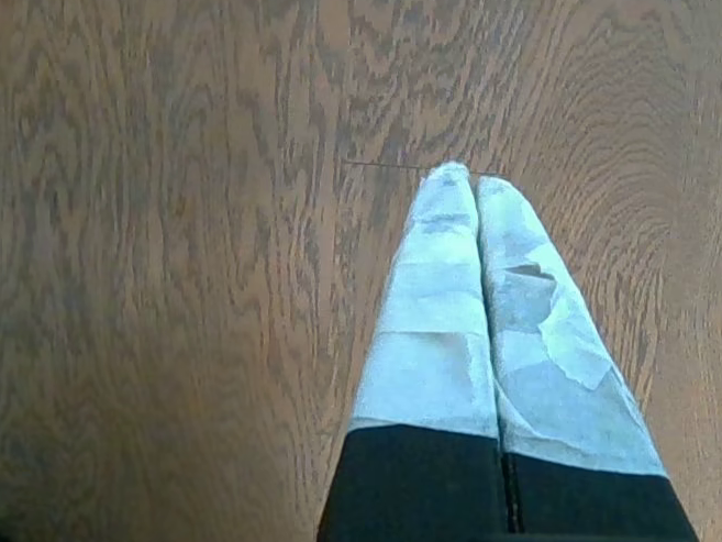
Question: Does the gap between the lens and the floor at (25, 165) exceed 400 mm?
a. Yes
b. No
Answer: a

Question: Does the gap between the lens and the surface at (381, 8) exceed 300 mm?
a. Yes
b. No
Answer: a

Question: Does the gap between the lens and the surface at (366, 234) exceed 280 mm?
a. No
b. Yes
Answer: b

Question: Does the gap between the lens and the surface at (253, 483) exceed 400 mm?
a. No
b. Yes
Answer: b

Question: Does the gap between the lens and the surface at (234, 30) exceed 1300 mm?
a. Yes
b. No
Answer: b

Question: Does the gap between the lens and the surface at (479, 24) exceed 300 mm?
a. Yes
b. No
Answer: a

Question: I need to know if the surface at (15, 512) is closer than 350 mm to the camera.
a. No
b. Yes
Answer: a

